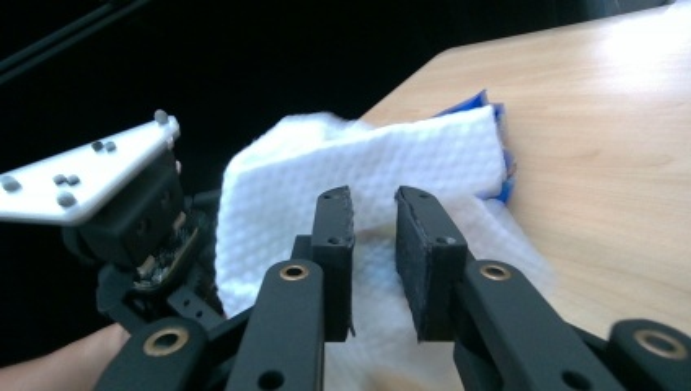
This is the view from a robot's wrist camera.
**Need depth of the white wipe seen at x=367, y=162 from the camera.**
Approximately 11.7 cm

**Now find how far point x=636, y=310 is from the white wipe seen at x=367, y=162.**
Approximately 16.1 cm

**distance camera point x=636, y=310**
Approximately 17.2 cm

